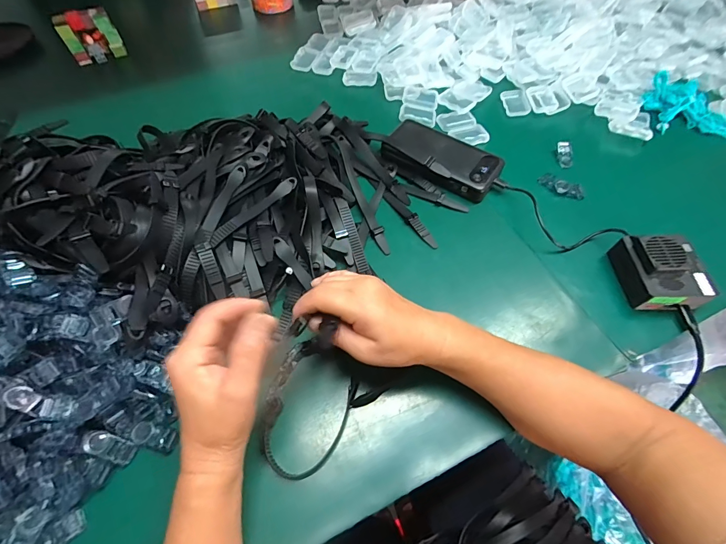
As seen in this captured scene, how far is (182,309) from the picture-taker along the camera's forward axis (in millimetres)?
337

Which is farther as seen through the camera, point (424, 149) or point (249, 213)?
point (424, 149)

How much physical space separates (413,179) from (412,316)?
0.246 metres

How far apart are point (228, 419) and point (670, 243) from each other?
44.9 centimetres

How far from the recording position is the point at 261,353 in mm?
245

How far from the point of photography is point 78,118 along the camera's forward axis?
0.542m

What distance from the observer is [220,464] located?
0.243m

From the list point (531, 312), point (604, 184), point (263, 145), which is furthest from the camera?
point (604, 184)

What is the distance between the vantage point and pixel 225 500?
244 mm

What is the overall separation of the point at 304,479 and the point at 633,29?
2.940 feet

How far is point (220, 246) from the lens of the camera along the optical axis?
369mm

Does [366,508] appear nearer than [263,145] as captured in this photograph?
Yes

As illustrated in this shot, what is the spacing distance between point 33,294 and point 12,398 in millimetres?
84

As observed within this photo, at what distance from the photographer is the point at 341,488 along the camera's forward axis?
0.300 m

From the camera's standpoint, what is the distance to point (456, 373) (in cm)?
30.6

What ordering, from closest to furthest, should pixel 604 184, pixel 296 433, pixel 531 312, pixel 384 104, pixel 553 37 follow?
pixel 296 433, pixel 531 312, pixel 384 104, pixel 553 37, pixel 604 184

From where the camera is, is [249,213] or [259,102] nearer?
[249,213]

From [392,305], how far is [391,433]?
123mm

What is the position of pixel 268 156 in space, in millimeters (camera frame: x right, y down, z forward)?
(-118, -144, 447)

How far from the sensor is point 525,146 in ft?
1.740

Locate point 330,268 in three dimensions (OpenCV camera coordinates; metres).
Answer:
(-0.036, -0.004, 0.398)

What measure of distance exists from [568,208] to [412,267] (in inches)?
9.50

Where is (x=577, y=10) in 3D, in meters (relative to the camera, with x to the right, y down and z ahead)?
(0.402, -0.492, 0.673)
